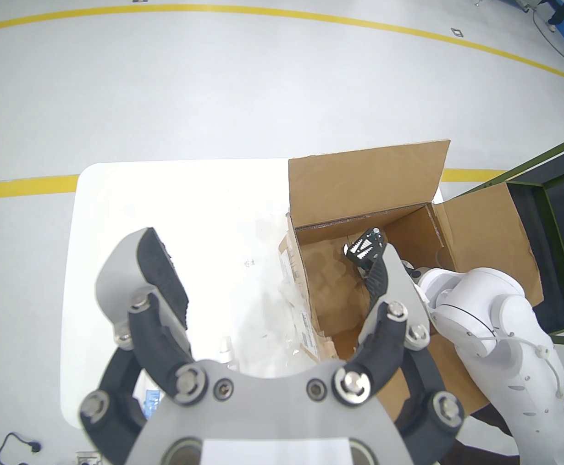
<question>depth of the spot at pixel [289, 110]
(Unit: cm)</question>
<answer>144.8 centimeters.</answer>
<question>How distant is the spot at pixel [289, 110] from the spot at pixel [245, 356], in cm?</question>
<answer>146.3 centimeters.</answer>
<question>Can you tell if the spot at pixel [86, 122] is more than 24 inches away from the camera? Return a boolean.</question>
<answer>True</answer>
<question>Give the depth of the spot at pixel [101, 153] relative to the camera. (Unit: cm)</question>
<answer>120.8 centimeters.</answer>
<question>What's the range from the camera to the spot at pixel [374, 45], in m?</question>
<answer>1.736 meters.</answer>
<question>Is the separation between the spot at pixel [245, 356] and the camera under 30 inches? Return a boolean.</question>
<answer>True</answer>
